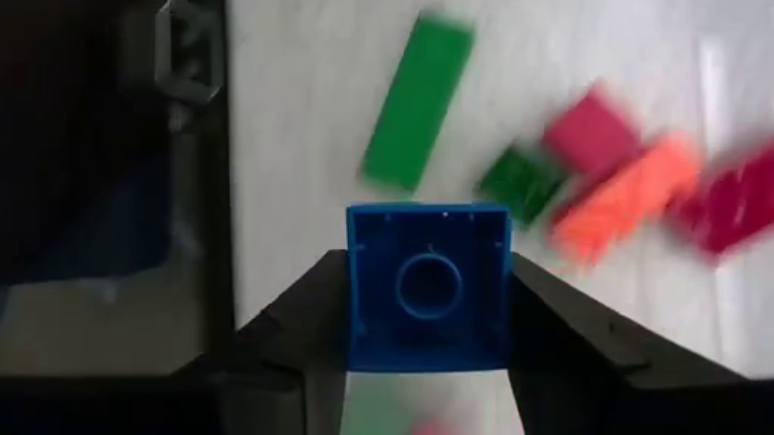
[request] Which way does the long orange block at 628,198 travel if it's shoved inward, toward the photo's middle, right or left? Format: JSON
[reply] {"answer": "left"}
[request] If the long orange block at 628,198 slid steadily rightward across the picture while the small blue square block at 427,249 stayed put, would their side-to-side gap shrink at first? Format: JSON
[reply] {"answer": "no"}
